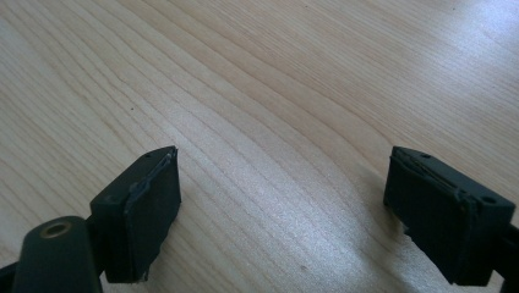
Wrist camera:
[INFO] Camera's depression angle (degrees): 61
